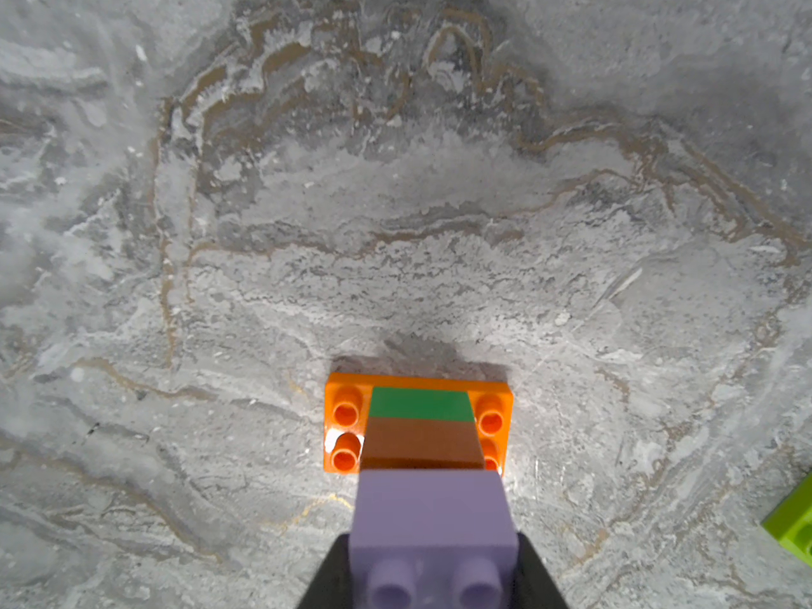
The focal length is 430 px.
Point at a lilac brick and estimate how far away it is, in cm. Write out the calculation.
Location: (434, 534)
Edges: (353, 572), (513, 570)
Size in pixels = sqrt((513 - 353)^2 + (572 - 570)^2) = 160 px
Actual size ≈ 2.9 cm
Distance = focal length * actual size / size in pixels = 430 * 2.9 / 160 = 7.8 cm
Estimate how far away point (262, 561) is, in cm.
16.5
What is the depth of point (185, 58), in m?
0.125
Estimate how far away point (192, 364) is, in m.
0.146
